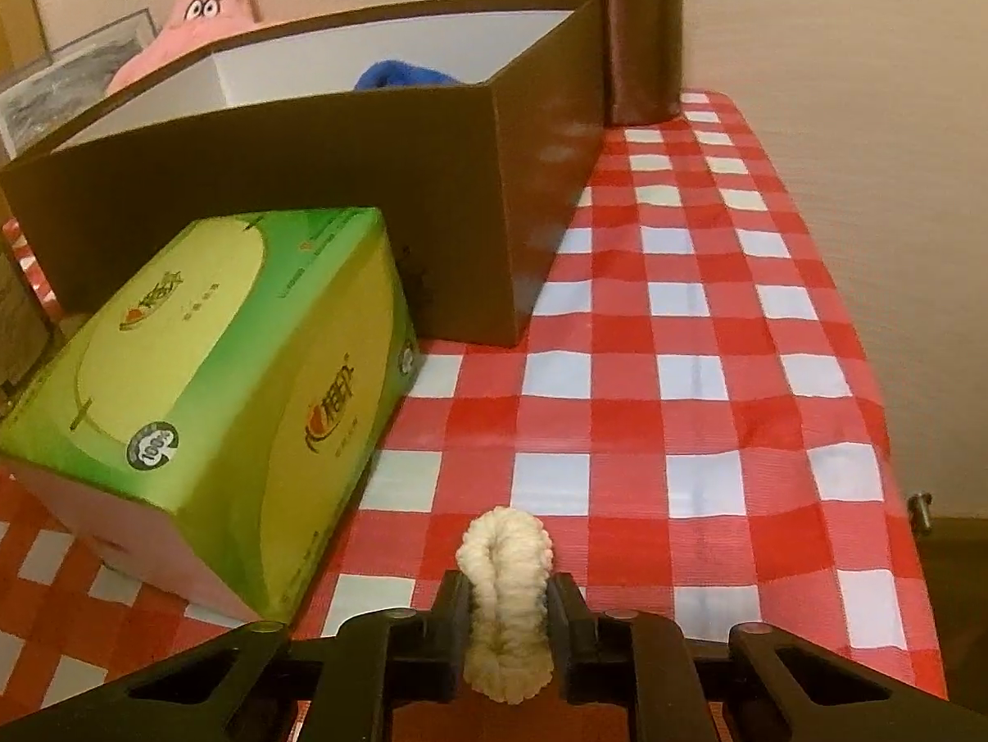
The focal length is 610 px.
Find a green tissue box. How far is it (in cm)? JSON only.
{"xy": [223, 382], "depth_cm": 15.0}
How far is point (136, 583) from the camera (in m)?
0.203
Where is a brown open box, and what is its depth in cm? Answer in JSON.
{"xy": [313, 177], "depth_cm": 22.1}
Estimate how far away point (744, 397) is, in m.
0.236
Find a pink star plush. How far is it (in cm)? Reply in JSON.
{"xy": [206, 9], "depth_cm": 43.6}
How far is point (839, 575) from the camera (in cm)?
17.5
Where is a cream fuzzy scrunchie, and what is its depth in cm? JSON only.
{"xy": [507, 603], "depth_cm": 13.9}
